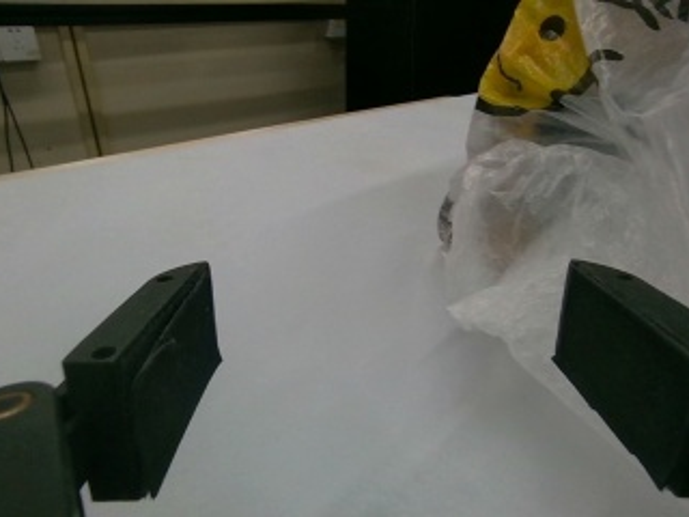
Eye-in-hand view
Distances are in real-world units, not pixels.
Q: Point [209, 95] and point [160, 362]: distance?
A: About 1746 mm.
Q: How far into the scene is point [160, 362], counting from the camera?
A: About 74 mm.
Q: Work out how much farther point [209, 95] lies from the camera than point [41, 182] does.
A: About 1281 mm.
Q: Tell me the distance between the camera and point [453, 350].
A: About 239 mm.
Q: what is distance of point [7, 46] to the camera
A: About 1189 mm.
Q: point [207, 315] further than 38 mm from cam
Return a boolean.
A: True
